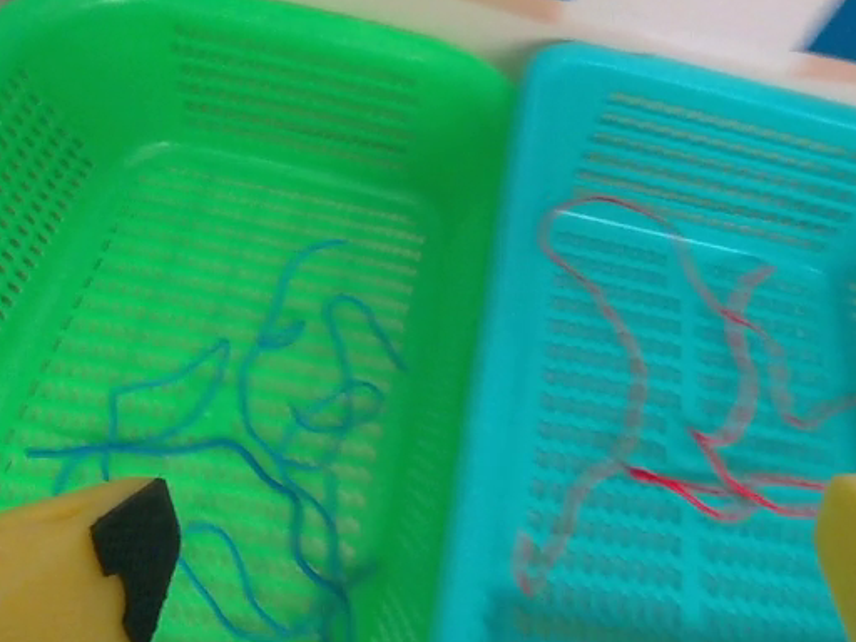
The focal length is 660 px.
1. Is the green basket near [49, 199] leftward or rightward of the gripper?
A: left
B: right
A
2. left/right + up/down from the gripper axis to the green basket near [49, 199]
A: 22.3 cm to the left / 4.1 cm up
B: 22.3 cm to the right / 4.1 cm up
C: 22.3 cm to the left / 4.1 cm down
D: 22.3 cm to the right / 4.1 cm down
C
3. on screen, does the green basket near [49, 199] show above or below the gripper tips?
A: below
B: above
B
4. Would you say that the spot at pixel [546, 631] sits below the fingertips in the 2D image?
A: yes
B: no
A
